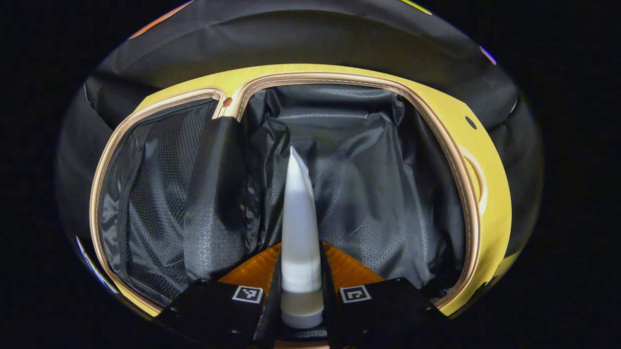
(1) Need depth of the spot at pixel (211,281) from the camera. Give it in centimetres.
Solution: The depth is 5.8 cm.
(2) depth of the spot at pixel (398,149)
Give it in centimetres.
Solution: 19.5 cm, roughly.
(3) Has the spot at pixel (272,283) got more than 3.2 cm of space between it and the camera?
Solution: Yes.
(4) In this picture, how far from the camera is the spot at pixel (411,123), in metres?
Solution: That's 0.178 m.
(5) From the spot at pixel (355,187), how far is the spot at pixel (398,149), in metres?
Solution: About 0.089 m apart.
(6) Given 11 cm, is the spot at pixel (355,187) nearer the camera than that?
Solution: No.
